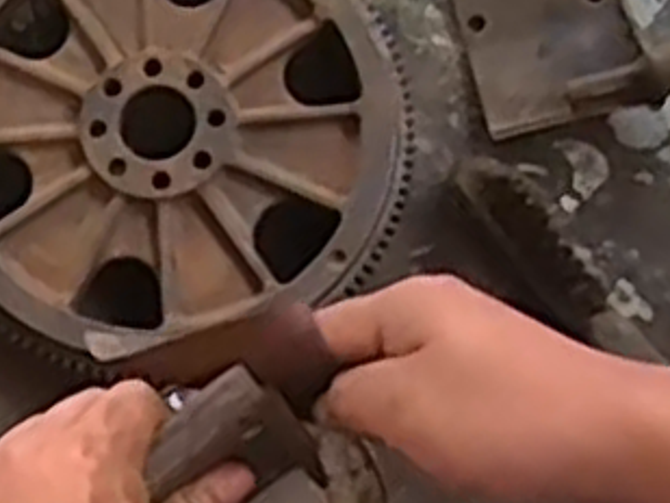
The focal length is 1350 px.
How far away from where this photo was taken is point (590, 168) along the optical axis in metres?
0.887

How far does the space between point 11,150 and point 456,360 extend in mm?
457

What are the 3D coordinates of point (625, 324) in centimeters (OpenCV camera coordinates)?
(17.3, 4.2, 85.4)

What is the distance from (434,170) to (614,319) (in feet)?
0.460

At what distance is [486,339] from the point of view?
47.3 centimetres

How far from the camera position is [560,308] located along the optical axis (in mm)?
862

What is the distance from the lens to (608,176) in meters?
0.883

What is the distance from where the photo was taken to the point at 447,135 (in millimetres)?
884

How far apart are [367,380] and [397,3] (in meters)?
0.468

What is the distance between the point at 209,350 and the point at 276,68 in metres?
0.368

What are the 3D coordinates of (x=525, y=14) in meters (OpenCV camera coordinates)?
(0.123, -0.155, 0.893)

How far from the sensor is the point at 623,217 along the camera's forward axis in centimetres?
87.9

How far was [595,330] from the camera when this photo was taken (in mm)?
854

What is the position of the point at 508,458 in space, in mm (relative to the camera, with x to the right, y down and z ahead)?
(56, 68, 466)

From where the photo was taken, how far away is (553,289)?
0.859m

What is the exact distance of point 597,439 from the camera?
0.455 metres
